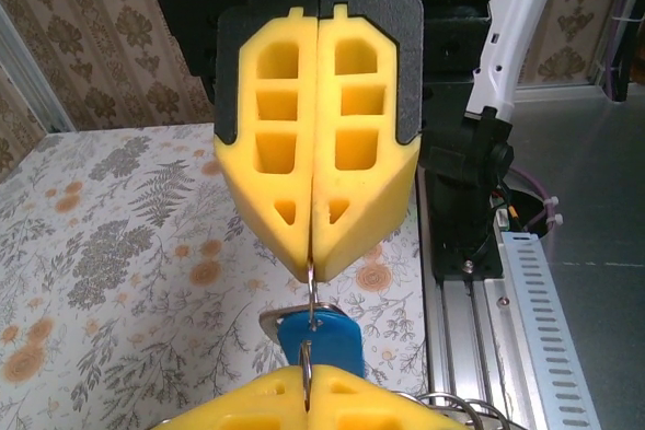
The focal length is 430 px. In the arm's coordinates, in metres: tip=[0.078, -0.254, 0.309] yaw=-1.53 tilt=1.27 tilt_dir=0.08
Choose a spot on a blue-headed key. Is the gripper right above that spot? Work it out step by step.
Blue-headed key: pixel (327, 338)
Where the gripper would land: below the image
Offset right in the image ≈ 0.005 m
Offset up in the image ≈ 0.015 m
Image right, in the arm's axes = (cos(yaw), sin(yaw)) = (cos(-1.53), sin(-1.53)) = (0.041, -0.999)
Image up, in the arm's axes = (-sin(yaw), cos(yaw)) = (0.999, 0.041)
Move = offset right × image right + offset up × image up = 0.005 × (0.041, -0.999) + 0.015 × (0.999, 0.041) = (0.015, -0.004) m
New position = tip + move = (0.078, -0.254) + (0.015, -0.004) = (0.093, -0.258) m
Length of the move = √(0.015² + (-0.004)²) = 0.016 m
Lined up (within 0.02 m)? 0.016 < 0.02, so yes
